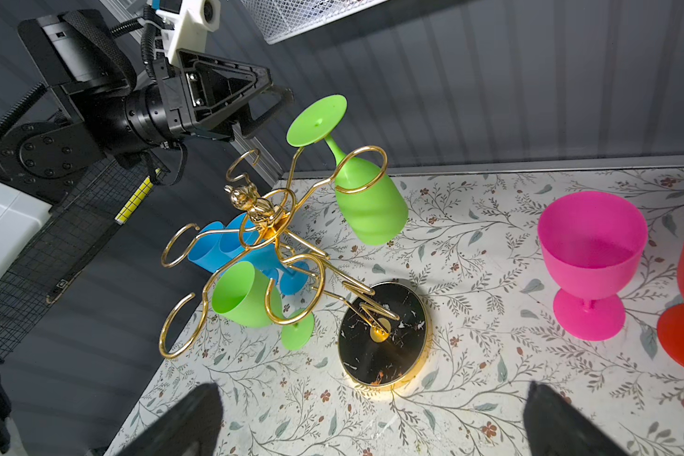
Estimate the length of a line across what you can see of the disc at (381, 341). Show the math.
True size ~ 14.9 cm
Edge pixels: (348, 374), (422, 303)
Size in the image = sqrt((422 - 348)**2 + (374 - 303)**2) = 103 px
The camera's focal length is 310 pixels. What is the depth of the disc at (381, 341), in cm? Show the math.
Distance from the camera = focal length * true size / size in the image = 310 * 14.9 / 103 = 44.8 cm
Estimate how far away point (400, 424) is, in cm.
42.0
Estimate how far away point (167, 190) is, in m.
0.754
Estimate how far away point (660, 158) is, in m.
0.463
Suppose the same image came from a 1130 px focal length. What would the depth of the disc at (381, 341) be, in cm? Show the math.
Distance from the camera = focal length * true size / size in the image = 1130 * 14.9 / 103 = 163.5 cm
